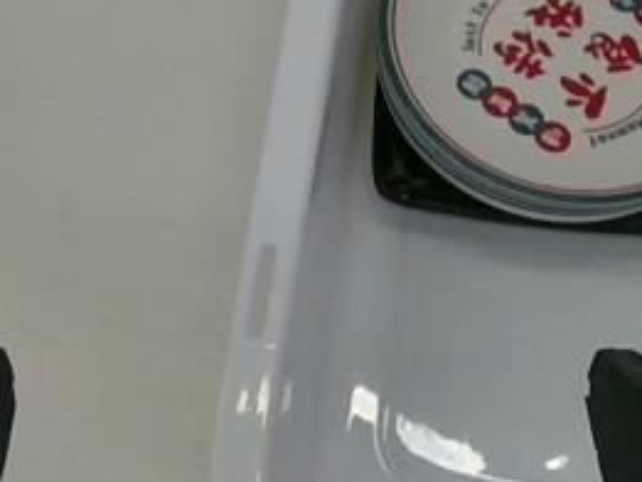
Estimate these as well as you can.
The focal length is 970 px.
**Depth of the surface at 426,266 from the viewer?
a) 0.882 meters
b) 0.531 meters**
b) 0.531 meters

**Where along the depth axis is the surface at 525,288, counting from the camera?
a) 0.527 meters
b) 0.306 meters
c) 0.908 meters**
a) 0.527 meters

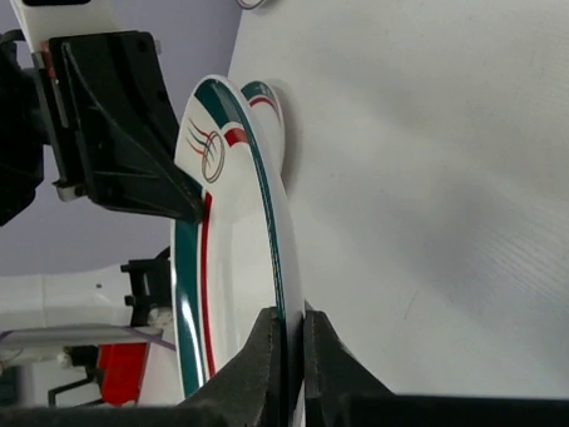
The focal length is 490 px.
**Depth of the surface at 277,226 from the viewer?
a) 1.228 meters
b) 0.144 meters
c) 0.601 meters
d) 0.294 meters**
b) 0.144 meters

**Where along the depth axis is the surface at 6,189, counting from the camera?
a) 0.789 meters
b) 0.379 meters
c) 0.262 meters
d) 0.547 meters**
b) 0.379 meters

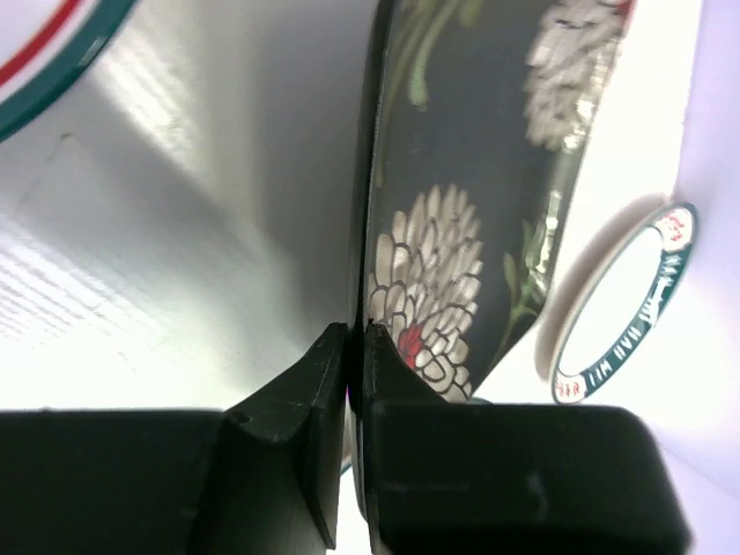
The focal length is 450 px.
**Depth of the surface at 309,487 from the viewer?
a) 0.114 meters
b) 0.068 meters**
b) 0.068 meters

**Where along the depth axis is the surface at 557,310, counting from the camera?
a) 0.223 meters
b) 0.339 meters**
b) 0.339 meters

